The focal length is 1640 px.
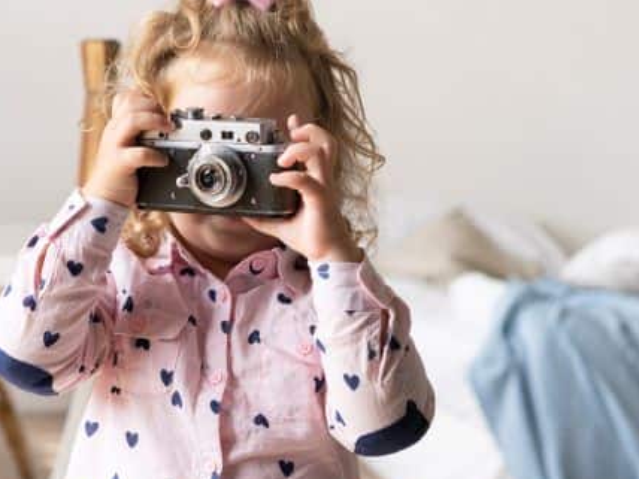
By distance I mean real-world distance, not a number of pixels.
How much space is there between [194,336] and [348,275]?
0.16m

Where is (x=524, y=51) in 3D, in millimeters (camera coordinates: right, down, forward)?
(517, -474, 4172)

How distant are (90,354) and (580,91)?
3084mm

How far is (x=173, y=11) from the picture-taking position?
135 centimetres

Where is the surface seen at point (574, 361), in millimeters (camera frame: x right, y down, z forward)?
(455, 219, 2956)

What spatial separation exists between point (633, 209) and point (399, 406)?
3.13 meters

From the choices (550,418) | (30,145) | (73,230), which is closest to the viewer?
(73,230)

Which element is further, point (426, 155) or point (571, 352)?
point (426, 155)

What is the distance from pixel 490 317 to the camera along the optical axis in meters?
3.12

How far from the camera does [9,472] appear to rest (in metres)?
3.54

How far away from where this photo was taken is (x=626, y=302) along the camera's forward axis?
10.6 feet

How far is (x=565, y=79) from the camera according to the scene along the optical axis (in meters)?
4.20

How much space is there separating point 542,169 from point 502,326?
1.26m

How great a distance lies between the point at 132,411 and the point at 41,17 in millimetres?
2760

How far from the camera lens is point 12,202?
3.97 meters

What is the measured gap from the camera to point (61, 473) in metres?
2.11

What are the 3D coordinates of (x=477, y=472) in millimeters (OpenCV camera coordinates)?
(297, 439, 3101)

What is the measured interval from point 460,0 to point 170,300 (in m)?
2.93

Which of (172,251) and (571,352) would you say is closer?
(172,251)

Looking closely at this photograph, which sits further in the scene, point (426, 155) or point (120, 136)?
point (426, 155)

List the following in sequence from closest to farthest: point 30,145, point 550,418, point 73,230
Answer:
point 73,230
point 550,418
point 30,145

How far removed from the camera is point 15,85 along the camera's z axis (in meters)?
3.94

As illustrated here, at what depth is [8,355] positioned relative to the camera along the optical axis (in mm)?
1242
